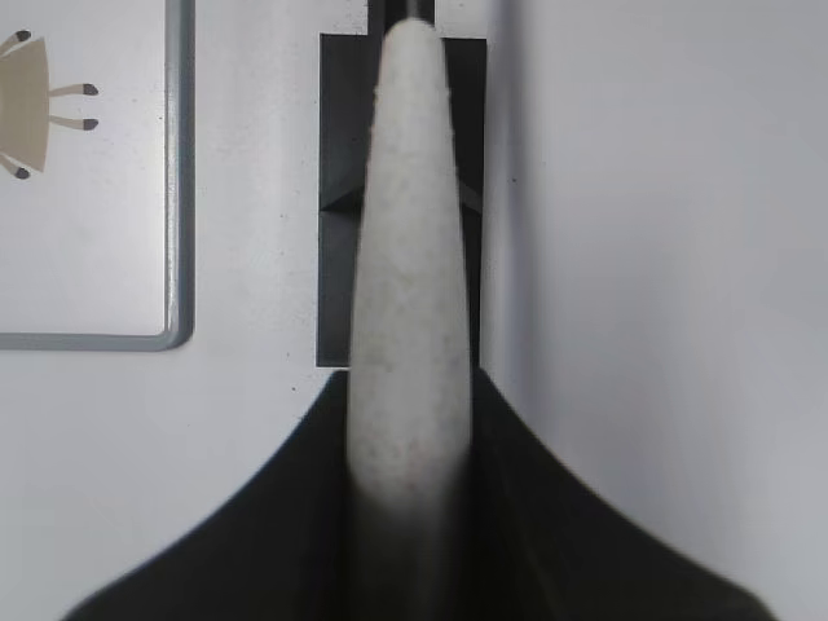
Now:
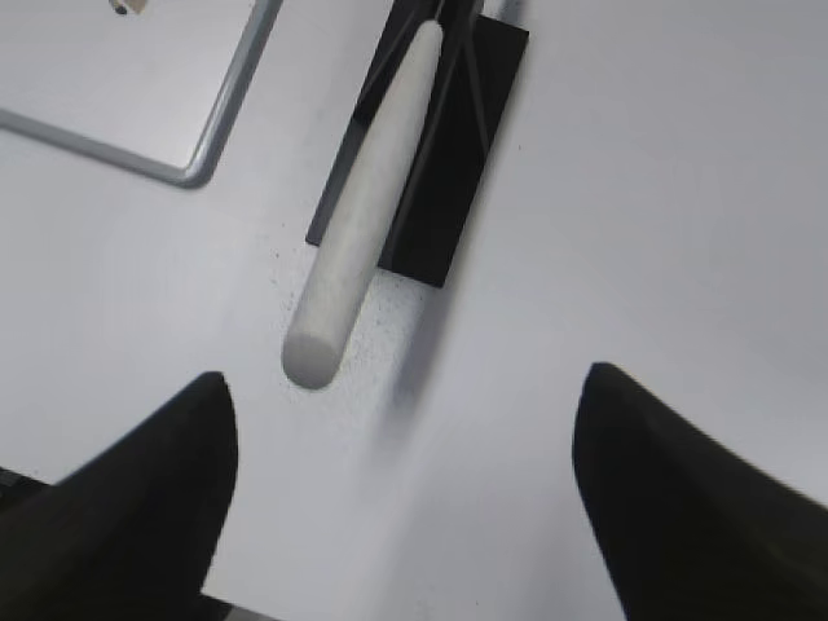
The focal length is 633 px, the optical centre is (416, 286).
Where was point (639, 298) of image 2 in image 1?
[695, 306]
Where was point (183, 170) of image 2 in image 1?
[160, 339]
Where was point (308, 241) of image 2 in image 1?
[320, 364]
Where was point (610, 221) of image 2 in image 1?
[640, 232]
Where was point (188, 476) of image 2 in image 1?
on the gripper
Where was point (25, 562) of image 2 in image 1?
on the gripper
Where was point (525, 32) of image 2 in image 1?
[483, 40]
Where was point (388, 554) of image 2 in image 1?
out of view
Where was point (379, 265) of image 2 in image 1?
hidden
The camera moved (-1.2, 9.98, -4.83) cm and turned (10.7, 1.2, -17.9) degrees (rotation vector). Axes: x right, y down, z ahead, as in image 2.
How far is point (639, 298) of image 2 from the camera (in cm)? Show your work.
In image 1: (695, 306)
Lens distortion: small
With the camera's turn undone = (695, 306) rotated by (-10.7, -1.2, 17.9) degrees = (651, 510)
Disparity in y = 510 - 298 = 212 px
Pixels from centre = 510 - 286 = 224 px
Depth = (focal length · move down - pixels from centre · move ahead) / disparity = (633 · 9.98 - 224 · (-4.83)) / 212 = (6317.34 - (-1081.92)) / 212 = 7399.26 / 212 = 34.9 cm
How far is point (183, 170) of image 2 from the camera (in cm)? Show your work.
In image 1: (160, 339)
Lens distortion: small
With the camera's turn undone = (160, 339) rotated by (-10.7, -1.2, 17.9) degrees = (116, 373)
Disparity in y = 373 - 170 = 203 px
Pixels from centre = 373 - 286 = 87 px
Depth = (focal length · move down - pixels from centre · move ahead) / disparity = (633 · 9.98 - 87 · (-4.83)) / 203 = (6317.34 - (-420.21)) / 203 = 6737.55 / 203 = 33.2 cm
